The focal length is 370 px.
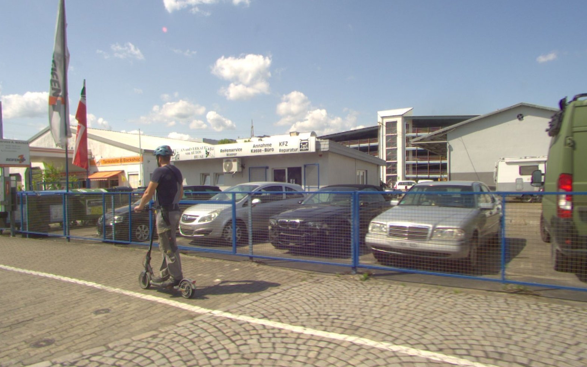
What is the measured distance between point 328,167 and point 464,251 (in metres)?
11.3

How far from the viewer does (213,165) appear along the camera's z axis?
19349mm

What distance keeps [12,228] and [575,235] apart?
46.0 feet

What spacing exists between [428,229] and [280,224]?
287 cm

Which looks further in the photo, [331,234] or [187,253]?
[331,234]

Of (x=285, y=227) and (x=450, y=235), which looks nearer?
(x=450, y=235)

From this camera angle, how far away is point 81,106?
16.2 meters

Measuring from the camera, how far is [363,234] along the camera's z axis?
5.51 meters

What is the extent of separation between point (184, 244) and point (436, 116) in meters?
76.5

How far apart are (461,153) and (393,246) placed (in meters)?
28.4

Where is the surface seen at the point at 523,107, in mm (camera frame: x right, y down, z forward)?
(18021, -5690, 28994)

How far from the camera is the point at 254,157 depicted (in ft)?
59.1

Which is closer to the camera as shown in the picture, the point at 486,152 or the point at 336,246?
the point at 336,246

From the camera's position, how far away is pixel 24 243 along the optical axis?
945cm

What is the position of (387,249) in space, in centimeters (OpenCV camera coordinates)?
(148, 100, 571)

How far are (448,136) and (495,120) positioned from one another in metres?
3.70

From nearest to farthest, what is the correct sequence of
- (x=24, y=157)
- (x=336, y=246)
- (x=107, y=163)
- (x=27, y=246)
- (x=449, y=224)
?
(x=449, y=224), (x=336, y=246), (x=27, y=246), (x=24, y=157), (x=107, y=163)

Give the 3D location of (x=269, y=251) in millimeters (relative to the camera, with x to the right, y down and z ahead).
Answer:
(-521, 1434, 7967)

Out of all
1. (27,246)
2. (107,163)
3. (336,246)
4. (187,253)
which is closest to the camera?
(187,253)

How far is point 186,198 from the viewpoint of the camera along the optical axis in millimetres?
4854

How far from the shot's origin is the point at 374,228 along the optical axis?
637cm

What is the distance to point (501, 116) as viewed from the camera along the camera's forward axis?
29.7 meters

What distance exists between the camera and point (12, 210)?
11.2 metres
